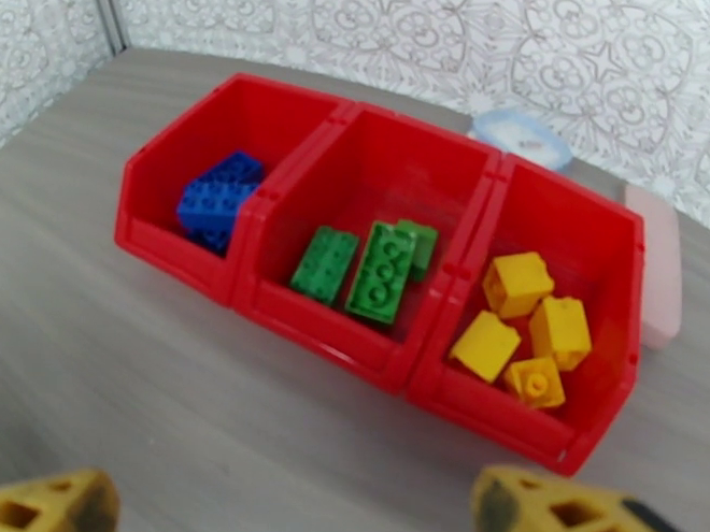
Q1. Suppose the blue brick at [209, 205] gets flicked horizontally so it crosses the whole picture before leaving. Does it go right or left?
A1. Right

Q2. Which side of the green brick at [427, 235], left or right from the camera's view, can a gripper come in from sideways with no risk of bumping the blue brick at [209, 205]?
A2. Right

